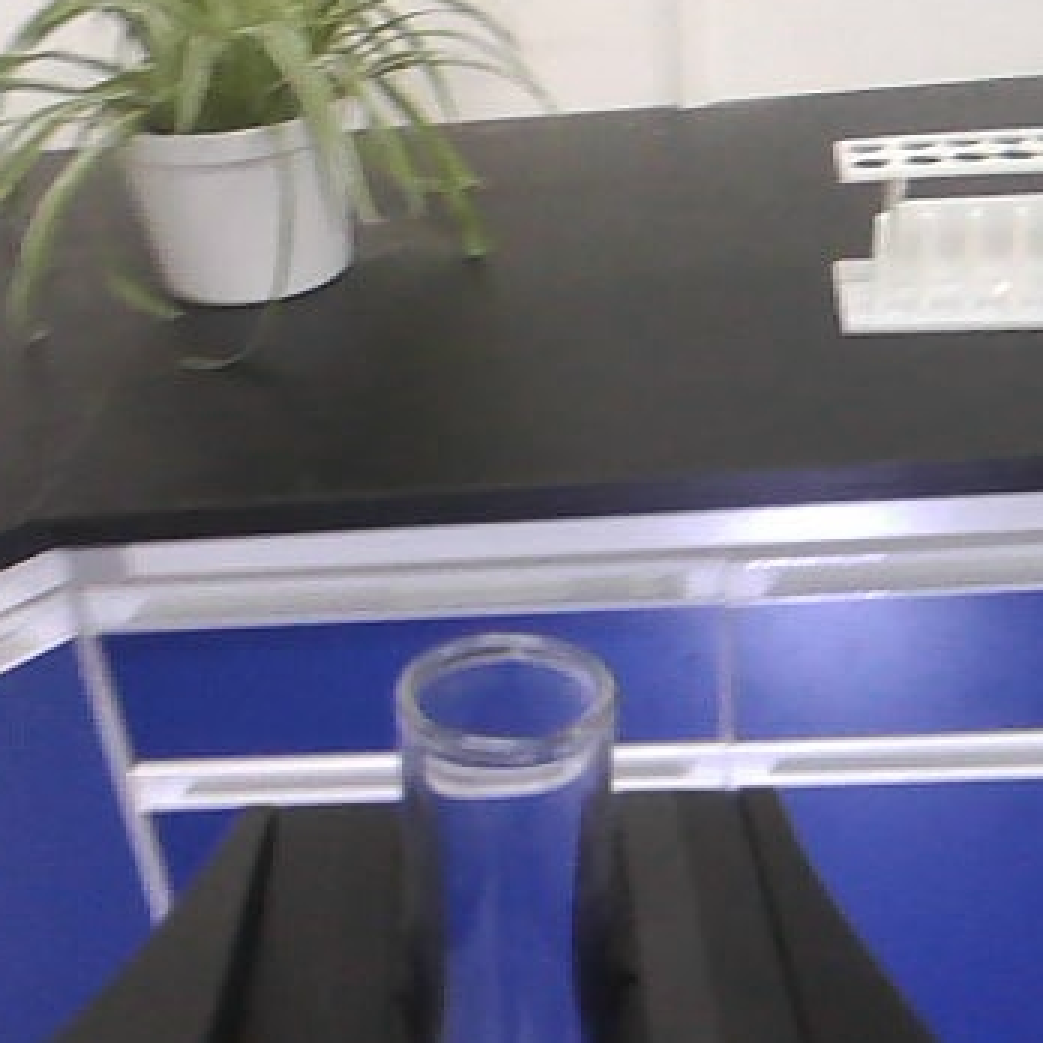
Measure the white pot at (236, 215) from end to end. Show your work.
Real span ≈ 14.2 cm
Endpoints: (145, 224), (345, 205)
Apparent span = √((345 - 145)² + (224 - 205)²) = 201 px
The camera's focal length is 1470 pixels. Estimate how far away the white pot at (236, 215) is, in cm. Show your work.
Depth = focal length × real span / apparent span = 1470 × 14.2 / 201 = 103.9 cm
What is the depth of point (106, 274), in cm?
113.0
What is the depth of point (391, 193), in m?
1.247
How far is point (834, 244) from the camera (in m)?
1.069
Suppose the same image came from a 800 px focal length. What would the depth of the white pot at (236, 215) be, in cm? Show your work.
Depth = focal length × real span / apparent span = 800 × 14.2 / 201 = 56.5 cm
